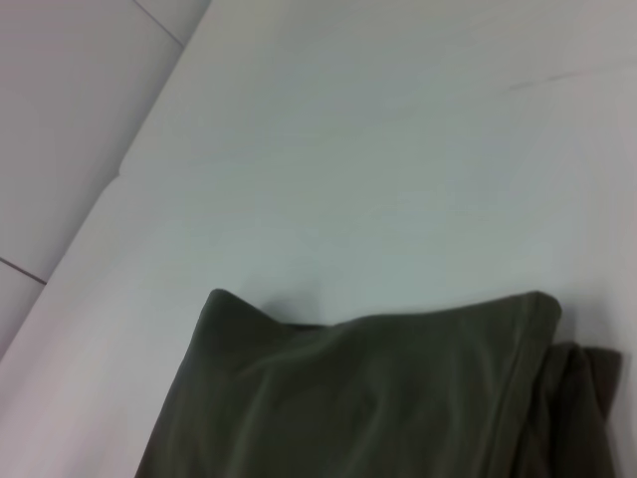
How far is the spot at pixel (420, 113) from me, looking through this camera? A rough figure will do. Roughly 0.43 m.
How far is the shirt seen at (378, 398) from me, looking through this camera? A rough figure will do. Roughly 0.28 m.
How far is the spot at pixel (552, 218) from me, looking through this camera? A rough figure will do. Roughly 0.30 m.
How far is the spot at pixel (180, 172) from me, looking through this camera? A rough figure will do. Roughly 0.66 m.
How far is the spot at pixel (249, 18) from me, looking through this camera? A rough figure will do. Roughly 0.78 m.
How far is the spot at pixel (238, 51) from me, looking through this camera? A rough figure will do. Roughly 0.74 m.
